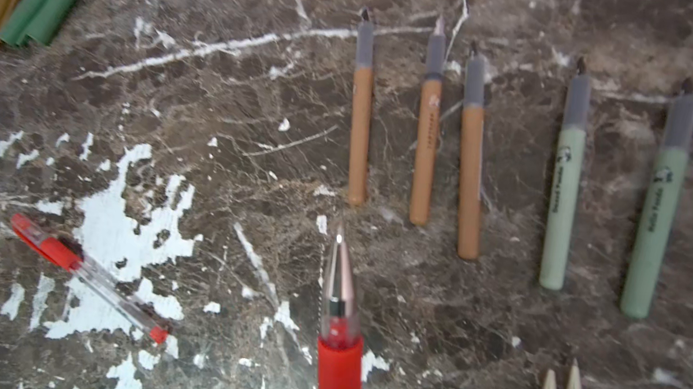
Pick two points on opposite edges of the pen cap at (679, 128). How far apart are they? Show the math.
Actual span ≈ 2.9 cm
Endpoints: (676, 147), (686, 94)
Apparent span = √((686 - 676)² + (147 - 94)²) = 54 px
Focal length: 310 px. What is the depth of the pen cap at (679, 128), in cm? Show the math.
Depth = focal length × actual span / apparent span = 310 × 2.9 / 54 = 16.6 cm
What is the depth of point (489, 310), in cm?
17.2
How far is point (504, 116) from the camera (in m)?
0.187
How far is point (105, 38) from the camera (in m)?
0.253
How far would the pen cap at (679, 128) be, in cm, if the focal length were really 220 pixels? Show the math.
Depth = focal length × actual span / apparent span = 220 × 2.9 / 54 = 11.8 cm
